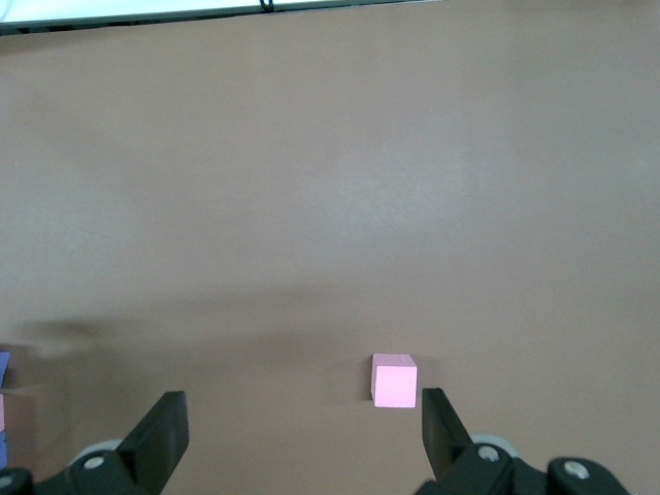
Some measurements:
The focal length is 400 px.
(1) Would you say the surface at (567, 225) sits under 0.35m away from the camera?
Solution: No.
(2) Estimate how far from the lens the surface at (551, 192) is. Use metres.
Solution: 0.630m.
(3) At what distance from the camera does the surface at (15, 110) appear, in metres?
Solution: 0.625m.
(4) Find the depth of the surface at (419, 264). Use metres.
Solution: 0.635m.
